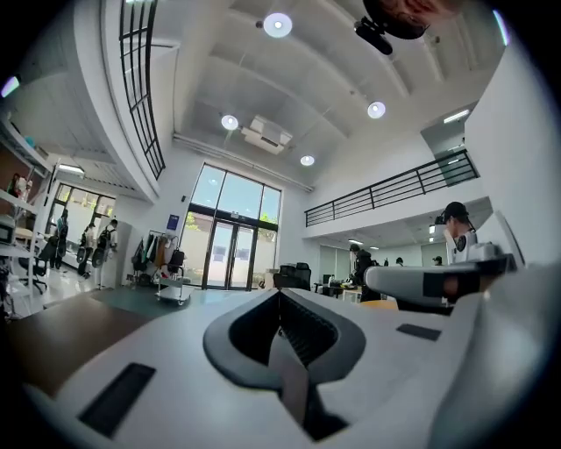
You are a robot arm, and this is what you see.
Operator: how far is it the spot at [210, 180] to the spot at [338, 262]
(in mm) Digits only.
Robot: 7604
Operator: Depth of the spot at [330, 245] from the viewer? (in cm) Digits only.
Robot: 682.7
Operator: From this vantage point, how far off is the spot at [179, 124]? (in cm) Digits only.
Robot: 322.5
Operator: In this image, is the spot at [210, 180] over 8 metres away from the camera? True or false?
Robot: false
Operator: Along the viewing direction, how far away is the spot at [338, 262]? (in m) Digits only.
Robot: 7.040
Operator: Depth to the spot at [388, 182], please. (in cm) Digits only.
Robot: 331.3
